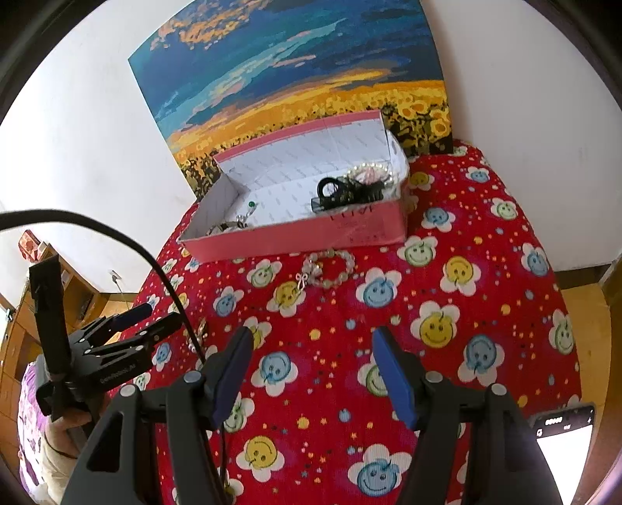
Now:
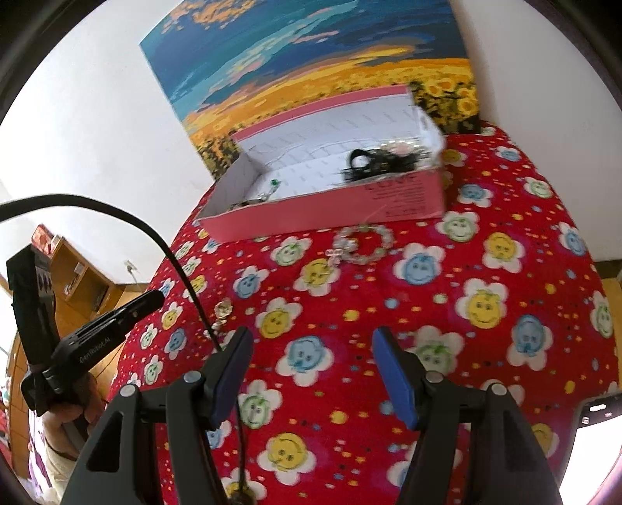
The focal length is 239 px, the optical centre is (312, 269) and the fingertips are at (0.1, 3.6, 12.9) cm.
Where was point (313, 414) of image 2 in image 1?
[281, 420]
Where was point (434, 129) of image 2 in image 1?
[402, 155]
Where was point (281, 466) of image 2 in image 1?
[256, 465]
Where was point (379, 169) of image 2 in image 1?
[345, 198]
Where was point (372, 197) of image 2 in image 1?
[337, 226]
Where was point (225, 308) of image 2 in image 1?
[206, 324]
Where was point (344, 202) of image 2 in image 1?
[312, 231]
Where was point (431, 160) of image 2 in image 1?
[393, 191]
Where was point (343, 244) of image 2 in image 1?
[311, 269]
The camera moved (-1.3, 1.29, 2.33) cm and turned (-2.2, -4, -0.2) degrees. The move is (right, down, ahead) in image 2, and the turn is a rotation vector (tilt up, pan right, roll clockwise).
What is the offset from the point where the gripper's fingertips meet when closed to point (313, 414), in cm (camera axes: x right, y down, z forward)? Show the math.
In image 1: (281, 420)
Lens distortion: too large to triangulate
Depth by eye: about 13.7 cm
Right of the camera: about 0.1 cm
Down from the camera: about 9.6 cm
Offset = (right, down, depth) - fingertips = (0.1, 9.6, 13.7) - (0.1, 3.6, 12.9) = (0.0, 6.0, 0.8) cm
If I closed now, would that point be between the fingertips? no
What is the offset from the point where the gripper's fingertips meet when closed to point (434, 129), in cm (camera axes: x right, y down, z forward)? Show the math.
In image 1: (402, 155)
Lens distortion: too large to triangulate
Depth by eye: about 20.1 cm
Right of the camera: about 13.2 cm
Down from the camera: about -15.1 cm
Offset = (right, down, depth) - fingertips = (13.2, -15.1, 20.1) - (0.1, 3.6, 12.9) = (13.1, -18.7, 7.2) cm
If I closed now, would that point be between the fingertips? no
